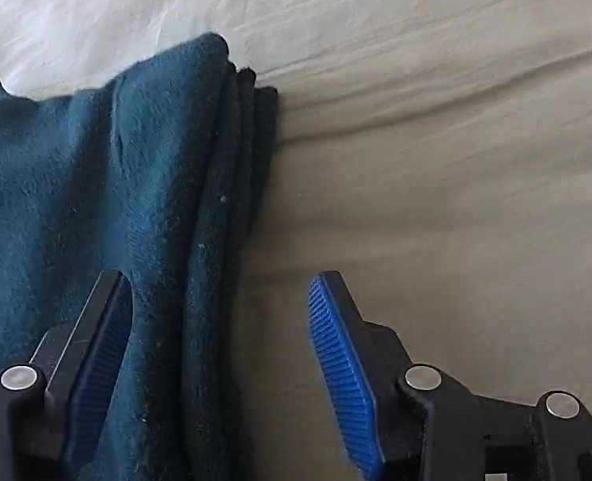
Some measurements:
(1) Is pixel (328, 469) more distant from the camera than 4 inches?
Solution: Yes
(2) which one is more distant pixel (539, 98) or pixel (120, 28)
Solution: Pixel (120, 28)
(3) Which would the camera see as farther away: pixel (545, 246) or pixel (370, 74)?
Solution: Pixel (370, 74)
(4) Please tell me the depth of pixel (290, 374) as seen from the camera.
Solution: 6.9 inches
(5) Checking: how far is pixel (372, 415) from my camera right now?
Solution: 3.0 inches
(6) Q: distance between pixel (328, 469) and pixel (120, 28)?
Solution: 11.9 inches
